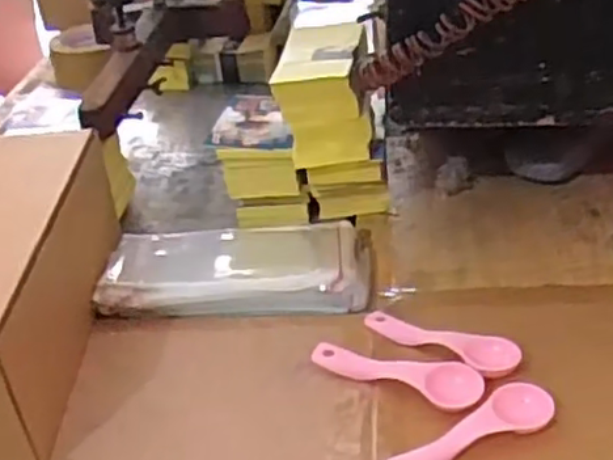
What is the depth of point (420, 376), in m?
0.518
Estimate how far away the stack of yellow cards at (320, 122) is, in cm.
67.0
